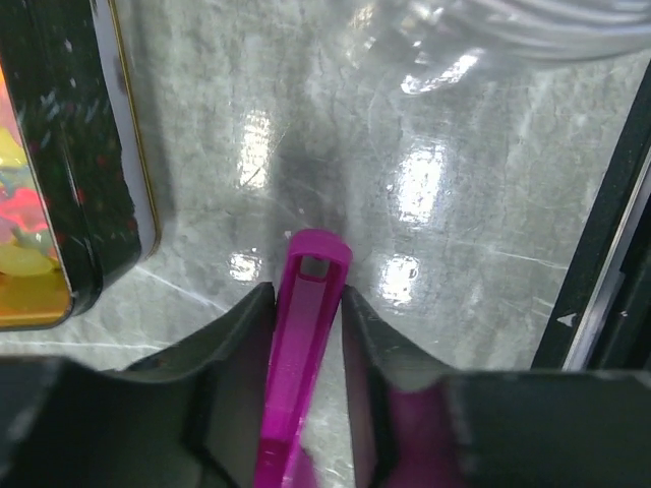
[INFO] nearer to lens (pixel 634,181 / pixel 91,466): Pixel 91,466
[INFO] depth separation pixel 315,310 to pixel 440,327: 0.025 meters
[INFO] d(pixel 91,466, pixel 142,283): 0.139 meters
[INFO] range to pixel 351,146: 0.150 meters
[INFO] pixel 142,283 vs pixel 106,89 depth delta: 0.039 meters
